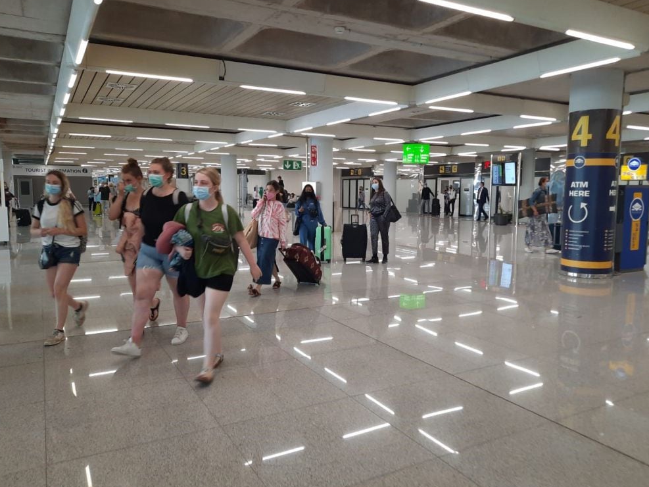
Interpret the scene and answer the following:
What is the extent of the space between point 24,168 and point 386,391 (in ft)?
144

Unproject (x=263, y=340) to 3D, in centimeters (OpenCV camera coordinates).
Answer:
(-62, 99, 505)

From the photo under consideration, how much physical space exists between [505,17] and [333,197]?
13.2 m

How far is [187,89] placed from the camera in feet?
35.1

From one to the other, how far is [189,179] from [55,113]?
2136cm

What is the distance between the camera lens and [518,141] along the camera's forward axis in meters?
20.7

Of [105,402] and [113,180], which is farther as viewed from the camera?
[113,180]

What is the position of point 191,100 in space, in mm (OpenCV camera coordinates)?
(-3280, -3519, 12146)

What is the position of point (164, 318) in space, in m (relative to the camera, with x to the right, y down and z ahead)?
(-1.90, 0.90, 5.93)

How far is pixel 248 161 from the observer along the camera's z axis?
33.8m

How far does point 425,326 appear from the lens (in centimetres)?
557

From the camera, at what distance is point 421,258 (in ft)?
37.4

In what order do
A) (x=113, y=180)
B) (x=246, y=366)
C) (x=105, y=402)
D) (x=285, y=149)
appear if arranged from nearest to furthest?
(x=105, y=402)
(x=246, y=366)
(x=285, y=149)
(x=113, y=180)

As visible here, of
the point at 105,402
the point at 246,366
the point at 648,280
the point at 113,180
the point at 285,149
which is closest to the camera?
the point at 105,402

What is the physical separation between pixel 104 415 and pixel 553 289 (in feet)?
22.2

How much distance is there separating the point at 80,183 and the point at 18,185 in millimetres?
12647

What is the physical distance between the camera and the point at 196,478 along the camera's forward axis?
2.66 m

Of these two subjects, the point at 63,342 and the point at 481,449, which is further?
the point at 63,342

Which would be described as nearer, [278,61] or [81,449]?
[81,449]

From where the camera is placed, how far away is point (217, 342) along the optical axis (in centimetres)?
408

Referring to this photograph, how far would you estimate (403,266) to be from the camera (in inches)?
397

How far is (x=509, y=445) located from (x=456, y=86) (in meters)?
7.95

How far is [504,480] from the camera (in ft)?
8.61
